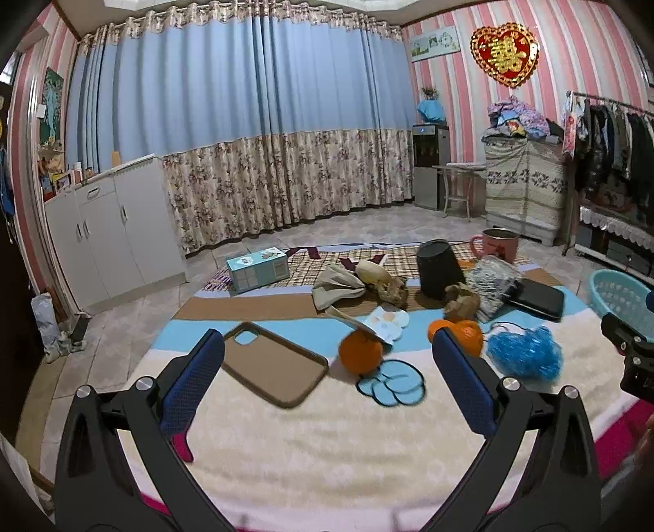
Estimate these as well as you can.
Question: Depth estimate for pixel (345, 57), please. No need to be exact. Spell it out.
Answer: Seven feet

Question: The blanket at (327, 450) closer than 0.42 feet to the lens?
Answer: No

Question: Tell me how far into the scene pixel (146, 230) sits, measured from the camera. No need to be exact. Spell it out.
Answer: Four feet

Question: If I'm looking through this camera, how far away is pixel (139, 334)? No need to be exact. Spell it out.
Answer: Four feet

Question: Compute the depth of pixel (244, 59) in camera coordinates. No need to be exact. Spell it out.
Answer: Six feet

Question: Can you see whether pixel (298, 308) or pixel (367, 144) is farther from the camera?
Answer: Pixel (367, 144)

